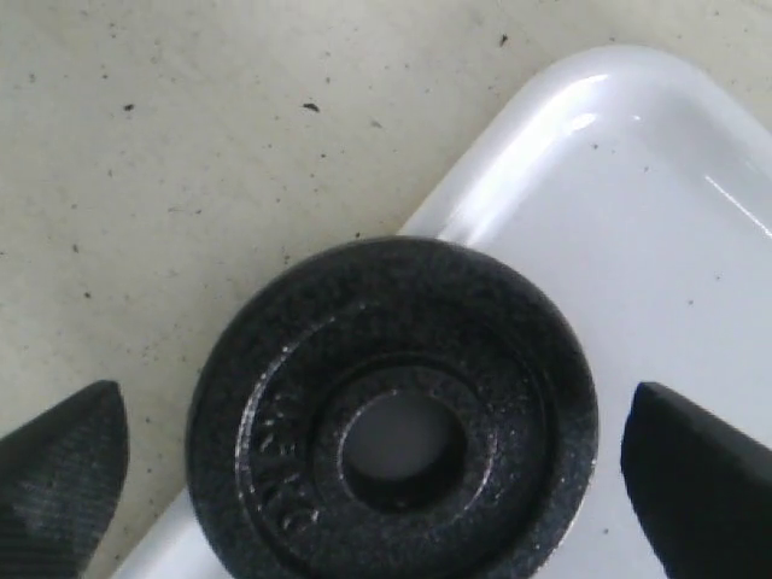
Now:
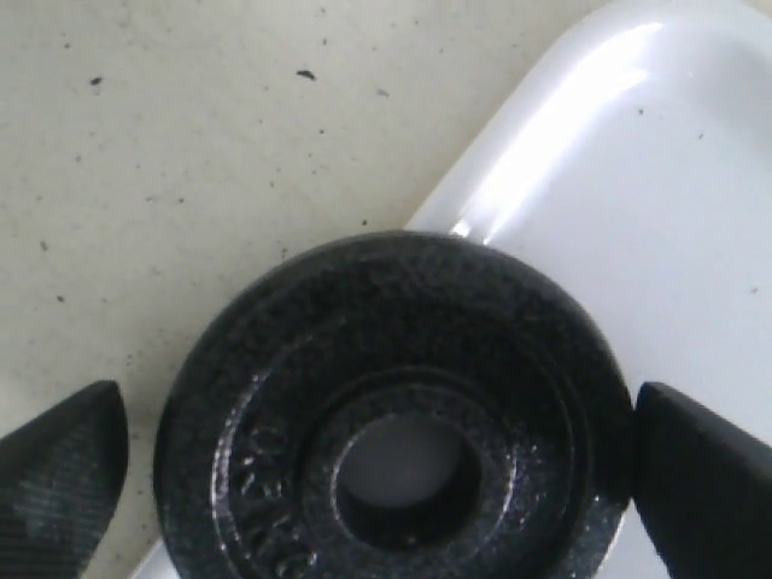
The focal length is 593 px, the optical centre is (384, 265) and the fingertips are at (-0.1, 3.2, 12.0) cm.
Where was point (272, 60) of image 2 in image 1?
[282, 94]
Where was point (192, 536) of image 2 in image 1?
[215, 483]
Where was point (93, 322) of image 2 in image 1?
[116, 316]
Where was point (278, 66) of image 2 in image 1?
[287, 100]
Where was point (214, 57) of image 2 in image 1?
[233, 90]
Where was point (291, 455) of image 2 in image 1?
[306, 420]
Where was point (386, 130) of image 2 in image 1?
[379, 156]
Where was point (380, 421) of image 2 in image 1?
[385, 395]
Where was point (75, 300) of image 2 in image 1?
[100, 297]
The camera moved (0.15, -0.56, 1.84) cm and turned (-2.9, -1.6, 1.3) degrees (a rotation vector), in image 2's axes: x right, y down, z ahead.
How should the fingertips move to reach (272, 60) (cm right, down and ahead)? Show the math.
Same point in image 1: (282, 94)
Lens distortion: small
With the camera's turn undone = (282, 94) rotated by (2.9, 1.6, -1.3) degrees = (293, 64)
Disparity in x = 293 - 272 = 21 px
Pixels from centre = 293 - 384 = -91 px
Depth = (focal length × move right - pixels from centre × move ahead) / disparity = (593 × 0.15 - (-91) × 1.84) / 21 = (88.95 - (-167.44)) / 21 = 256.39 / 21 = 12.2 cm
Right of the camera = (x - centre x) × depth / focal length = (272 - 384) × 12.2 / 593 = -2.3 cm
Down from the camera = (y - centre y) × depth / focal length = (60 - 265) × 12.2 / 593 = -4.2 cm
Offset = (right, down, depth) - fingertips = (-2.3, -4.2, 12.2) - (-0.1, 3.2, 12.0) = (-2.2, -7.4, 0.2) cm
If I closed now, would that point be between the fingertips? no
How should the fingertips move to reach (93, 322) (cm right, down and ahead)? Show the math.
Same point in image 1: (116, 316)
Lens distortion: small
With the camera's turn undone = (116, 316) rotated by (2.9, 1.6, -1.3) degrees = (137, 291)
Disparity in x = 137 - 93 = 44 px
Pixels from centre = 137 - 384 = -247 px
Depth = (focal length × move right - pixels from centre × move ahead) / disparity = (593 × 0.15 - (-247) × 1.84) / 44 = (88.95 - (-454.48)) / 44 = 543.43 / 44 = 12.4 cm
Right of the camera = (x - centre x) × depth / focal length = (93 - 384) × 12.4 / 593 = -6.1 cm
Down from the camera = (y - centre y) × depth / focal length = (322 - 265) × 12.4 / 593 = 1.2 cm
Offset = (right, down, depth) - fingertips = (-6.1, 1.2, 12.4) - (-0.1, 3.2, 12.0) = (-6.0, -2.0, 0.4) cm
If I closed now, would that point be between the fingertips? no
